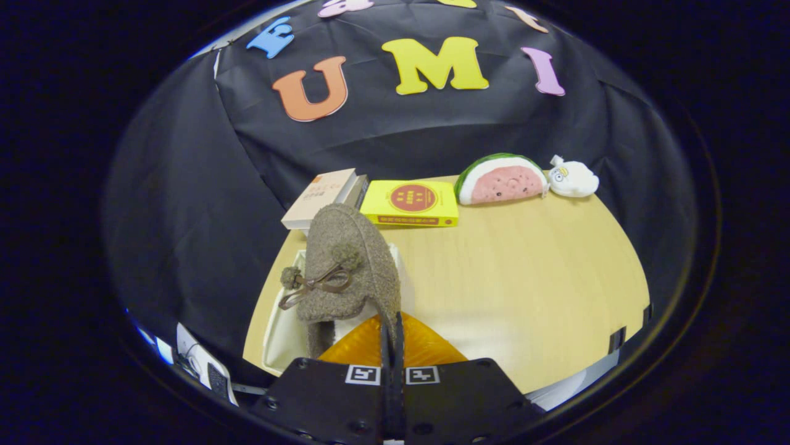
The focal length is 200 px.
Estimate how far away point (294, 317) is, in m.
0.277
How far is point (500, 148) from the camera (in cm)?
72.6
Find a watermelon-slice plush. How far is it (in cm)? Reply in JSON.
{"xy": [503, 178], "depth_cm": 49.9}
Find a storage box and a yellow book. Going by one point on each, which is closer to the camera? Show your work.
Storage box: pixel (286, 329), depth ≈ 24.5 cm
Yellow book: pixel (404, 203), depth ≈ 54.8 cm
Comparison: 24.5 < 54.8
Closer: storage box
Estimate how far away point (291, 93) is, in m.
0.549
